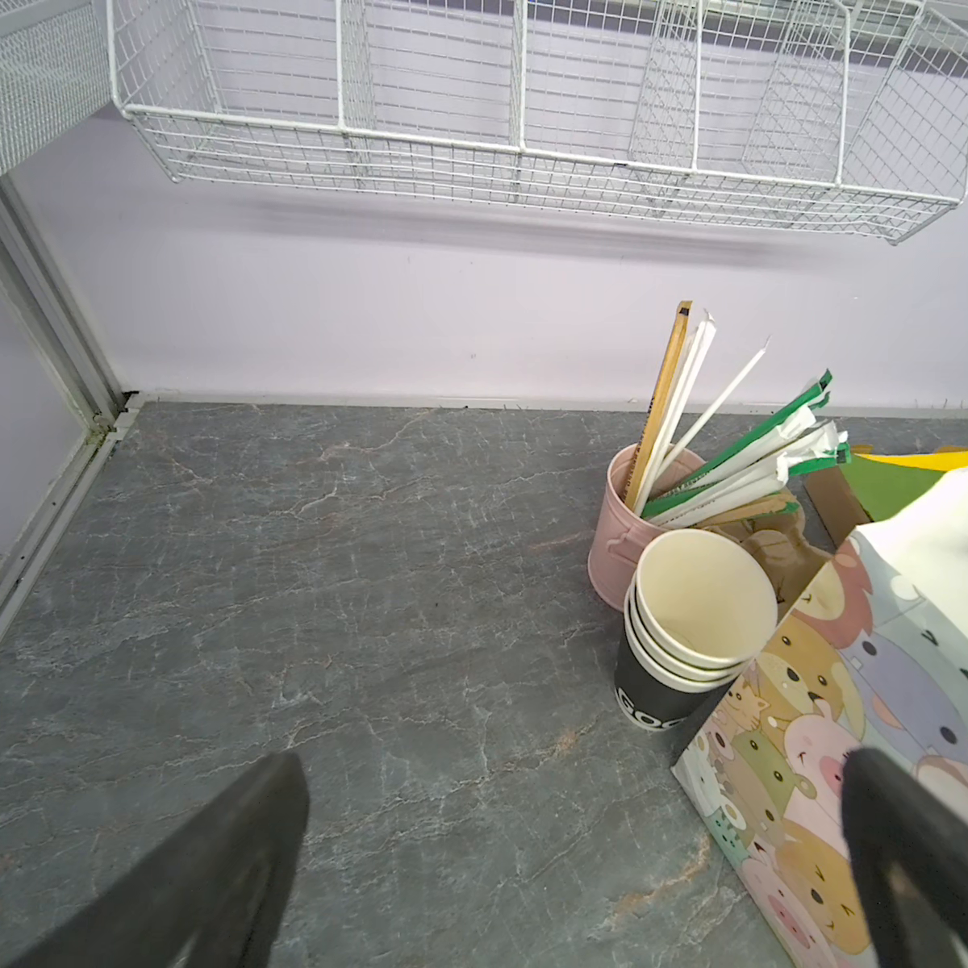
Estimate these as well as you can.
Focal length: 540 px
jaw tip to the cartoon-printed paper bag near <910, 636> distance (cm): 16.8
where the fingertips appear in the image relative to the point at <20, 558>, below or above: below
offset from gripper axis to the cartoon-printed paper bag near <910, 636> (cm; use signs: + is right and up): [13.1, -5.2]
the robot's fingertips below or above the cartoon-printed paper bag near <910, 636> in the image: below
